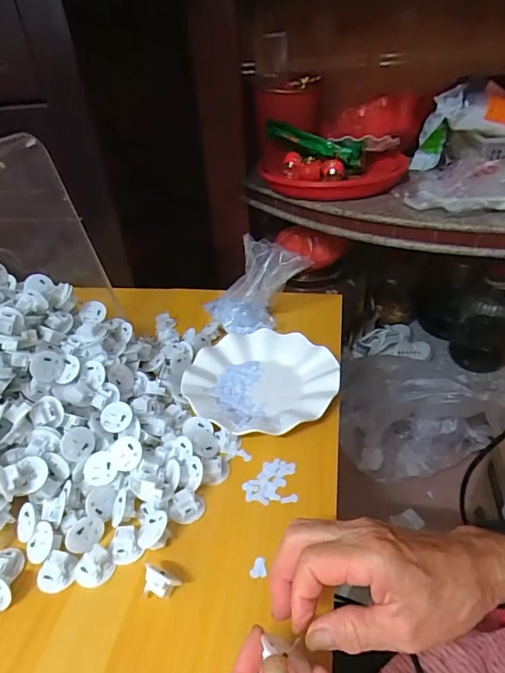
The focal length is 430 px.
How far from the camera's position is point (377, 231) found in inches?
34.97

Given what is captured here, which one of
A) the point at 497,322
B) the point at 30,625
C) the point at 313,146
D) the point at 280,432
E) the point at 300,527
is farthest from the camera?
the point at 497,322

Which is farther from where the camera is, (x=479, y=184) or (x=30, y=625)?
(x=479, y=184)

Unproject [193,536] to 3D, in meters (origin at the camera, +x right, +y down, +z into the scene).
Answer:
(-0.053, 0.181, 0.388)

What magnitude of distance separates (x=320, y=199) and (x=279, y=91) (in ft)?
1.06

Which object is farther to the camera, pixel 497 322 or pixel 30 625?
pixel 497 322

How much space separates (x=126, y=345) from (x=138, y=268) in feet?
2.73

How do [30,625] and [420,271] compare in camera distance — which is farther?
[420,271]

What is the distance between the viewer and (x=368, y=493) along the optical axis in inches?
39.70

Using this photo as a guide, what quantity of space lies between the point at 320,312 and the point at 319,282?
0.50 meters

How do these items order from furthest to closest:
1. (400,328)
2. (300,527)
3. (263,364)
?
(400,328) > (263,364) > (300,527)

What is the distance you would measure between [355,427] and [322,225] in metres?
0.53

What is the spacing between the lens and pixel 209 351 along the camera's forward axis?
1.890 feet

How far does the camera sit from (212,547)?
1.248 feet

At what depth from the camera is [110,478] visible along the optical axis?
16.53 inches

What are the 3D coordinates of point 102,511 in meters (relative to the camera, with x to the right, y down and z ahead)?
(-0.140, 0.162, 0.401)

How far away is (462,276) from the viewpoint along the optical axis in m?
1.23

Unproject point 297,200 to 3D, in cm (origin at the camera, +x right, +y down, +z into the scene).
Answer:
(10.4, -31.3, 99.1)

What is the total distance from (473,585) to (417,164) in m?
1.05

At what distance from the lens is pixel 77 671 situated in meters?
0.31

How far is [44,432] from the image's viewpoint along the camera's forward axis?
418mm

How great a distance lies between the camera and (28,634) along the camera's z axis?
33.2 cm

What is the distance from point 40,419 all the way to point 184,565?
0.640ft
